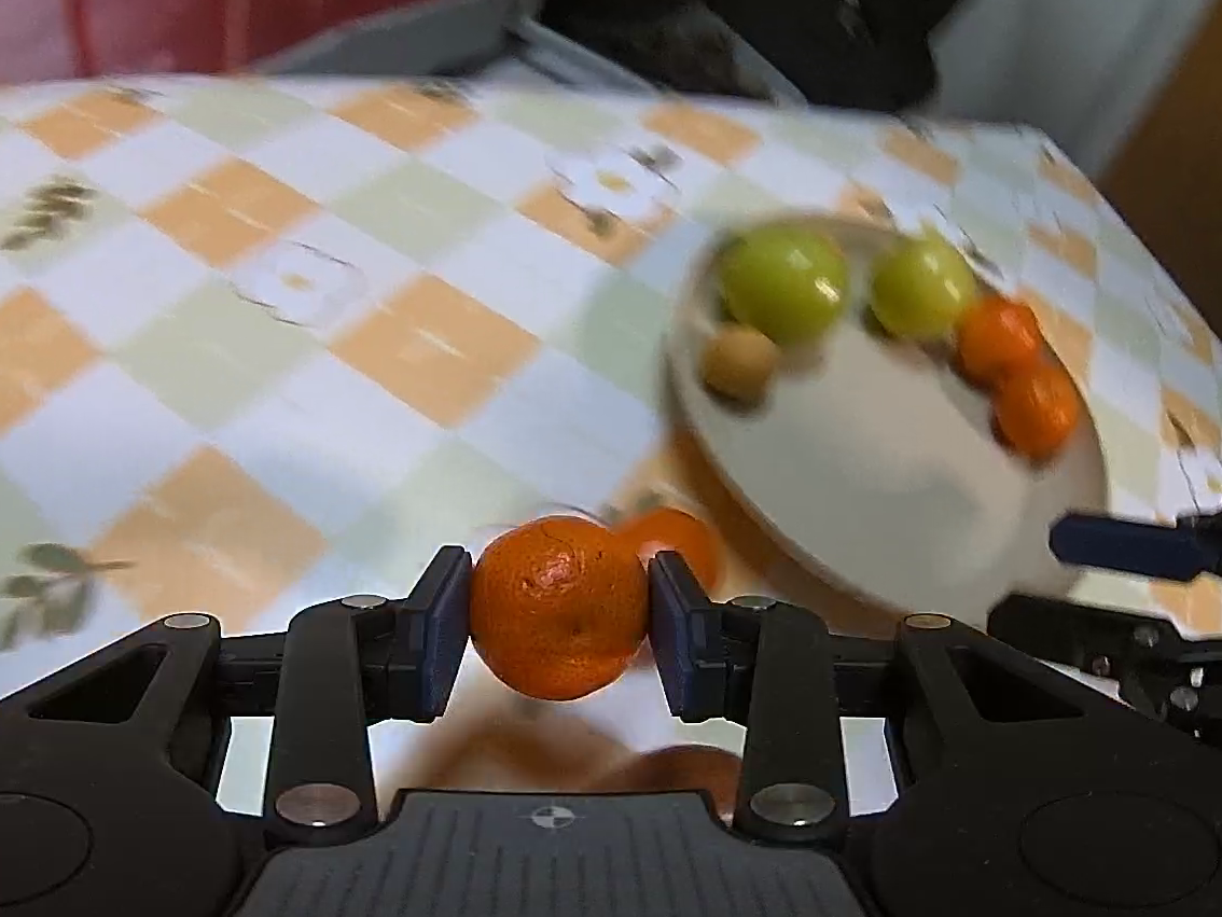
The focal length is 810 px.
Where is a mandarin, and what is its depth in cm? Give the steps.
Pixel: (558, 611)
Edge pixels: (558, 516), (558, 702)
Size in the image = 702 - 516 = 186 px
Actual size ~ 3.5 cm
Distance from the camera = focal length * actual size / size in the image = 810 * 3.5 / 186 = 15.2 cm
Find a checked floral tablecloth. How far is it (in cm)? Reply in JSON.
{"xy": [195, 318], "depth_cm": 27.2}
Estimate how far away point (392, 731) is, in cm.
19.9
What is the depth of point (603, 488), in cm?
26.3
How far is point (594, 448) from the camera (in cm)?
27.2
